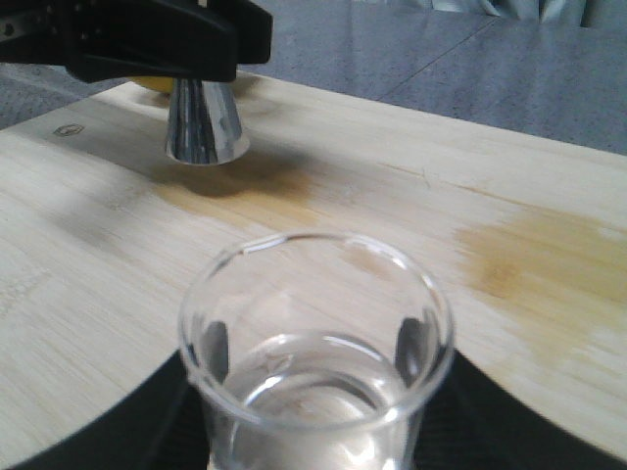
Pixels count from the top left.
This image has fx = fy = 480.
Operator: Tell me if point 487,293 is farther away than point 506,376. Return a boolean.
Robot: True
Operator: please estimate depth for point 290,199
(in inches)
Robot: 9.1
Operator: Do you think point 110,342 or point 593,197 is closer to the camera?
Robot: point 110,342
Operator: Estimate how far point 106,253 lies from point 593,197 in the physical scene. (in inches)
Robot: 8.5
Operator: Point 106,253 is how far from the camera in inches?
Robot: 8.0
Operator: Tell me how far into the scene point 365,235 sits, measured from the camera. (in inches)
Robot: 8.0
